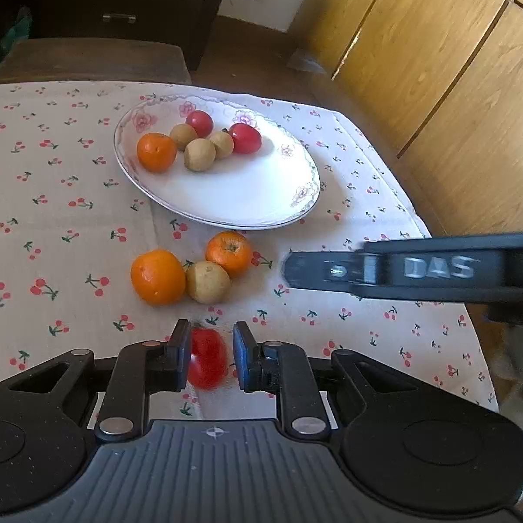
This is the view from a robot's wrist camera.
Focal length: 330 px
* **required jaw opening for the small tan fruit seen at (206, 278) (millimeters):** 29
* **the plate seen at (270, 188) / the red fruit seen at (209, 353) distance (millimeters):** 179
* **nearer item, the small tan fruit seen at (206, 278) vs the red fruit seen at (209, 353):** red fruit
